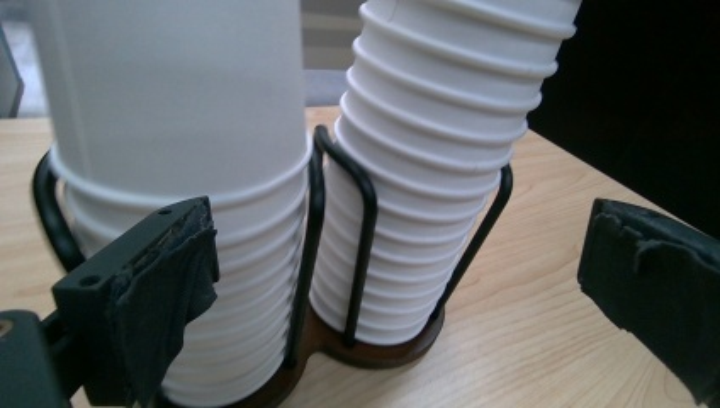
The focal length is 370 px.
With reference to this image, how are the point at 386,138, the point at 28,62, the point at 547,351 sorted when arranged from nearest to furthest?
the point at 386,138 → the point at 547,351 → the point at 28,62

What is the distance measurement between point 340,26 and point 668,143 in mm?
1297

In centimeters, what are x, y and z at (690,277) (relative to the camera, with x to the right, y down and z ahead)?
(6.0, 1.3, 6.6)

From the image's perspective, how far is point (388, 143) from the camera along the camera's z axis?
0.500 feet

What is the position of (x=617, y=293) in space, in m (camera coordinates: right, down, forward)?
(0.056, 0.019, 0.080)

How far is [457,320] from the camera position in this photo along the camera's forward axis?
0.877 ft

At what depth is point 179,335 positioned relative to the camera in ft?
0.241

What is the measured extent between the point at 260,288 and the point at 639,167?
1224 mm

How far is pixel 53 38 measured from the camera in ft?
0.286

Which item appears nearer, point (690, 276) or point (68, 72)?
point (690, 276)

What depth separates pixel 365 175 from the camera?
6.39 inches

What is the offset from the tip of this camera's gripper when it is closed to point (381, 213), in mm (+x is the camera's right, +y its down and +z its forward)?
(0, 2, 59)

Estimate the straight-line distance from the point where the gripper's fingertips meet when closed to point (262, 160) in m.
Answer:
0.044

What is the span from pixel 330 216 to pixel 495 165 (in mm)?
85

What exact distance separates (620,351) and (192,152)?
0.318 metres

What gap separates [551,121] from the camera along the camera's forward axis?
1.269 meters

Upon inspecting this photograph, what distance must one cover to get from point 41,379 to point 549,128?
1.445m

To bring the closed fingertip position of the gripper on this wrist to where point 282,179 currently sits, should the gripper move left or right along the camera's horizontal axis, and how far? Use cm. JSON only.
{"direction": "left", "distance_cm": 3.6}

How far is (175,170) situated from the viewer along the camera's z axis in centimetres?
10.4

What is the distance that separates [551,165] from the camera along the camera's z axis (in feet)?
1.681

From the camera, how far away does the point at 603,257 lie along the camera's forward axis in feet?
0.269

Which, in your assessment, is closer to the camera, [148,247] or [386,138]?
[148,247]

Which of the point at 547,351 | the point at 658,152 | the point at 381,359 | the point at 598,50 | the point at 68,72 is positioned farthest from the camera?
the point at 598,50

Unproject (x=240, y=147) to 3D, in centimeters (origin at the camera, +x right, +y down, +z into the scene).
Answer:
(-3.6, -1.7, 10.9)

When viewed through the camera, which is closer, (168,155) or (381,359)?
(168,155)

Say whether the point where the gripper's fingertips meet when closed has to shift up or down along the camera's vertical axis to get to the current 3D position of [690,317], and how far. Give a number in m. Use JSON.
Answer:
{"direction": "down", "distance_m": 0.019}

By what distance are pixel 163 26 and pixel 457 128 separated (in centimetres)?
10.2
